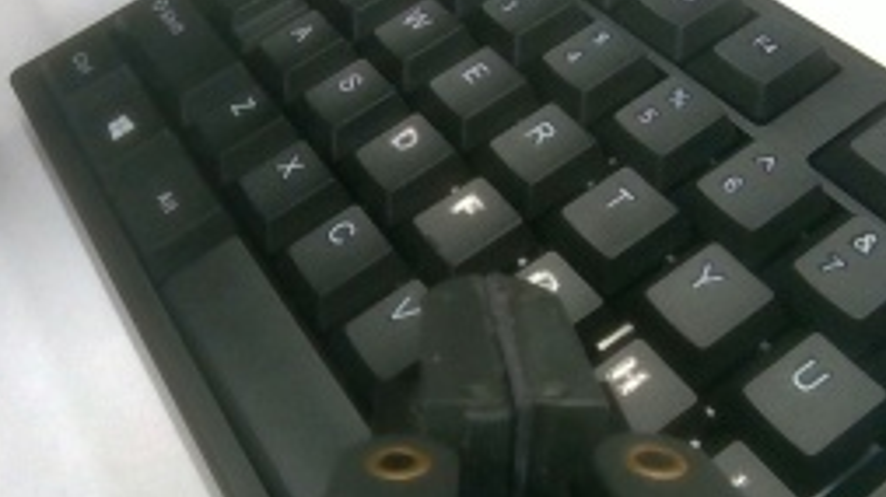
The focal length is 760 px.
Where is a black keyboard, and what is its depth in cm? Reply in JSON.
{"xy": [457, 85], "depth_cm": 13.7}
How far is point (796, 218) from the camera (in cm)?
11.3
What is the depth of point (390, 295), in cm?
11.7
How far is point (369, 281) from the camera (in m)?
0.121
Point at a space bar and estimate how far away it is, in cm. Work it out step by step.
Location: (295, 418)
Opposite edges: (224, 411), (317, 355)
Size in pixels = sqrt((317 - 224)**2 + (411 - 355)**2) = 109 px
Actual size ~ 1.7 cm
Depth = focal length * actual size / size in pixels = 760 * 1.7 / 109 = 11.9 cm
